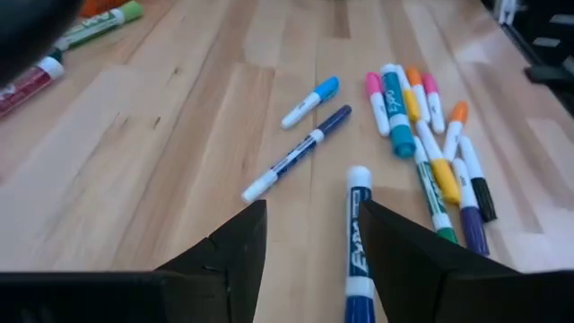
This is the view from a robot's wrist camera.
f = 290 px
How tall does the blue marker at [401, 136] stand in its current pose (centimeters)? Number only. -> 1.7
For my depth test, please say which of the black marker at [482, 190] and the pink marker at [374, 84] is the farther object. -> pink marker
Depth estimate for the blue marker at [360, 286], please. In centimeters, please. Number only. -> 16.9
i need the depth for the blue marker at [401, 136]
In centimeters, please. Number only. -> 24.7
